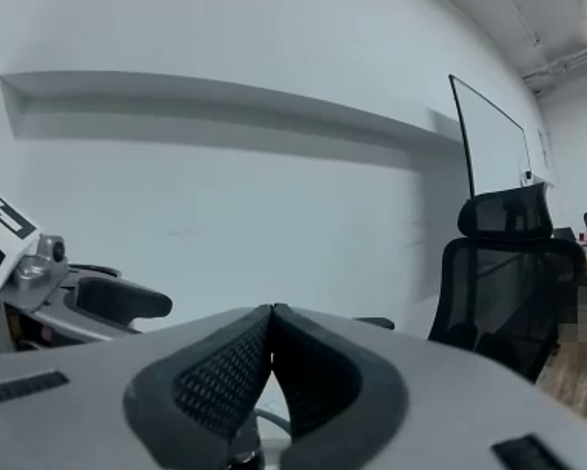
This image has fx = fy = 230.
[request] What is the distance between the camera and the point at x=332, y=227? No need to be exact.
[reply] 89 centimetres
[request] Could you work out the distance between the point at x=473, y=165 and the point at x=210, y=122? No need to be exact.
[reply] 106 centimetres
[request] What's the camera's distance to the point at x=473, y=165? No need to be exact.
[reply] 82 centimetres
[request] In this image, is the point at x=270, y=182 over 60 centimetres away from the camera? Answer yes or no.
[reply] yes
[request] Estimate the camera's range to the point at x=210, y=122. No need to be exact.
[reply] 68 centimetres
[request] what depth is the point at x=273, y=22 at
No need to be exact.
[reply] 59 centimetres
